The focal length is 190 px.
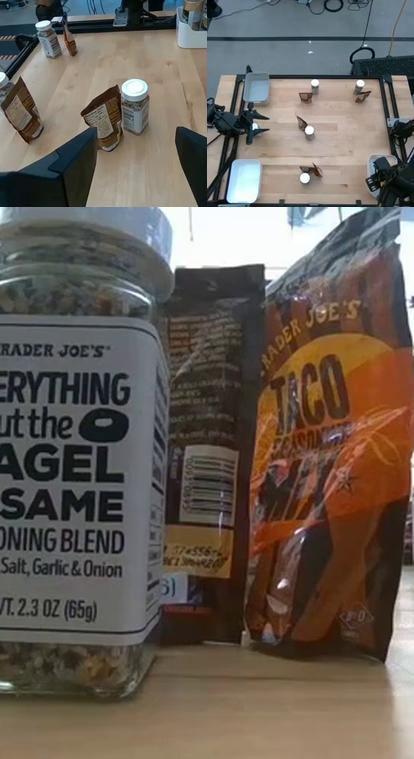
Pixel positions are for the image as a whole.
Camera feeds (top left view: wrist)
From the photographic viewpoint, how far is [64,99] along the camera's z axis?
475 millimetres

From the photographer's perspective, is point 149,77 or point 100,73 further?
point 100,73

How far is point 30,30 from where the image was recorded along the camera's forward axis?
2991 mm

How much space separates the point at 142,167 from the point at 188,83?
254mm

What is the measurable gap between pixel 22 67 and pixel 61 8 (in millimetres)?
2434

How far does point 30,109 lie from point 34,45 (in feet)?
1.300

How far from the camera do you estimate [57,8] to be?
258.9 cm

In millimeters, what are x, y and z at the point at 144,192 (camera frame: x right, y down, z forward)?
(66, 142, 290)

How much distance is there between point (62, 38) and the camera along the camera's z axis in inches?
28.29

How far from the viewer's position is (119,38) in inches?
25.94

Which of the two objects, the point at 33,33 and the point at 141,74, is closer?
the point at 141,74

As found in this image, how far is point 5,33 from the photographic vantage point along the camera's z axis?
302.8cm

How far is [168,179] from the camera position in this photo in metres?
0.297

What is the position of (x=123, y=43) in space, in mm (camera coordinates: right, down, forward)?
(68, -203, 630)

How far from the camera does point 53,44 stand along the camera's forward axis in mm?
595

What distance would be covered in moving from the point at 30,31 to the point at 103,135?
10.146 ft

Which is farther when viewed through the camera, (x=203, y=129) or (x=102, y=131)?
(x=203, y=129)
